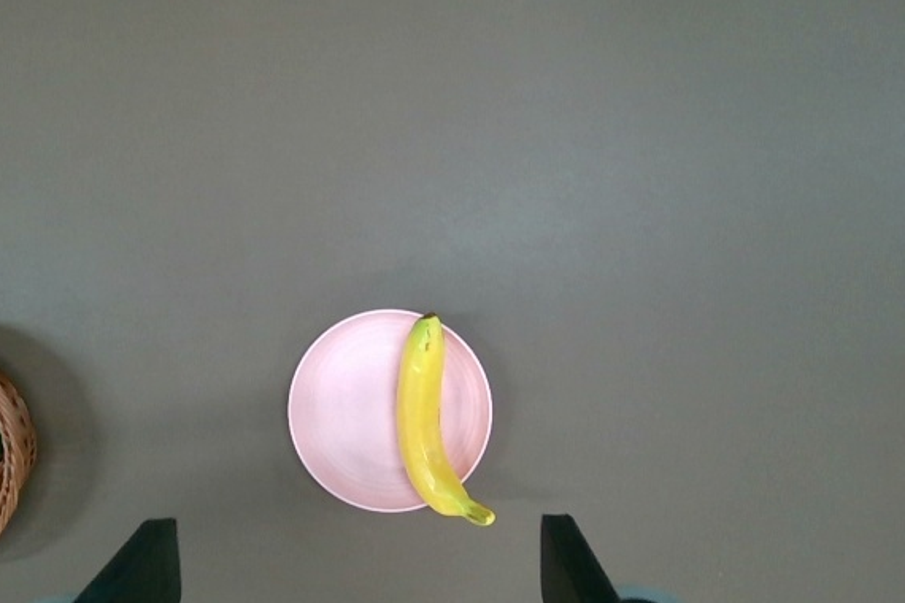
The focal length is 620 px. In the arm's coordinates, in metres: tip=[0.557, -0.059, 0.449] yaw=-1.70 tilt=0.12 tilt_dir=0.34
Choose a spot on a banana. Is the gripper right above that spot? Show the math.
Banana: pixel (426, 421)
Going straight down, the gripper lands at: (409, 364)
Error right in the image ≈ 0.015 m
Error up in the image ≈ -0.054 m
Image right, in the arm's axes = (cos(yaw), sin(yaw)) = (cos(-1.70), sin(-1.70)) = (-0.129, -0.992)
Image up, in the arm's axes = (-sin(yaw), cos(yaw)) = (0.992, -0.129)
Move = error right × image right + error up × image up = 0.015 × (-0.129, -0.992) + (-0.054) × (0.992, -0.129) = (-0.056, -0.008) m
Target = tip + move = (0.557, -0.059) + (-0.056, -0.008) = (0.501, -0.067) m
Distance to move = √((-0.056)² + (-0.008)²) = 0.057 m
Lined up (within 0.02 m)? 0.057 ≥ 0.02, so no
